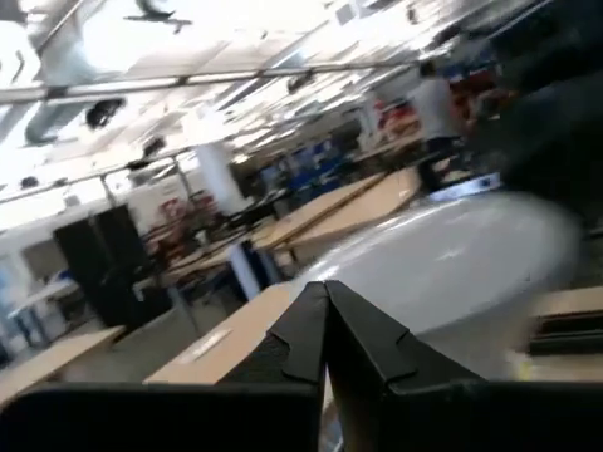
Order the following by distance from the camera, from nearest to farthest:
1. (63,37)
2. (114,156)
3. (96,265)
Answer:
(63,37) < (96,265) < (114,156)

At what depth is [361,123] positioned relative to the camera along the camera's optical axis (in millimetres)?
5421

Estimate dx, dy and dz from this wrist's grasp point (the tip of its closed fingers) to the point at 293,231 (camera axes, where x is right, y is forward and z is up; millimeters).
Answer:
(-63, 2564, -17)

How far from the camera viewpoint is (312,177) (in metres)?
5.038

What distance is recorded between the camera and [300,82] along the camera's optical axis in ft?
18.039

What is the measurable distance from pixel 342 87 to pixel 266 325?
4.847 m

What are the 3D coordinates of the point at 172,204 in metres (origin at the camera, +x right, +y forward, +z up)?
(-1.583, 4.956, 0.269)

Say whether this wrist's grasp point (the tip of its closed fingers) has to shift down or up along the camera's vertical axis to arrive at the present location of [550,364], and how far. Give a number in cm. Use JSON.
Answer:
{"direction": "down", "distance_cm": 15.7}

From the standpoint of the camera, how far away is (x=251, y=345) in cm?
108.9

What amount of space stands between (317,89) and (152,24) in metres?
2.694

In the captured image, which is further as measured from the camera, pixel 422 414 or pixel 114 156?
pixel 114 156

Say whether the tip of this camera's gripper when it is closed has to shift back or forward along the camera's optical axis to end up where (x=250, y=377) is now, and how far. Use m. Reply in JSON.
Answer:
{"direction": "back", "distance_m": 0.052}

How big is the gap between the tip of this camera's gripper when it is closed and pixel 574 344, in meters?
0.552

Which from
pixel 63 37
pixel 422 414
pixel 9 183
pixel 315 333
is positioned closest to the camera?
pixel 422 414

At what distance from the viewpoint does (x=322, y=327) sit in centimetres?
7.7

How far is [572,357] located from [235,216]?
3739mm

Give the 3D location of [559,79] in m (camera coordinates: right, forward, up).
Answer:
(0.129, 0.206, 0.073)

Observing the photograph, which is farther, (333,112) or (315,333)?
(333,112)

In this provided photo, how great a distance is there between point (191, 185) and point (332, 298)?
16.722ft

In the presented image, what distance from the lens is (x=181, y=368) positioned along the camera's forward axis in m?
1.140

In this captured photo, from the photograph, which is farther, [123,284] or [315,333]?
[123,284]

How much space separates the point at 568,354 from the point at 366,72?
5.385 metres

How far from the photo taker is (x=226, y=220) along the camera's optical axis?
4.064m

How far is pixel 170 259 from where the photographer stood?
367.7 centimetres

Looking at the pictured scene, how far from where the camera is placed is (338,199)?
3206mm

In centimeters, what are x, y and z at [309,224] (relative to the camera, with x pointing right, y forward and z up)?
(5.3, 281.9, 1.2)

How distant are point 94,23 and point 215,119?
251.2 centimetres
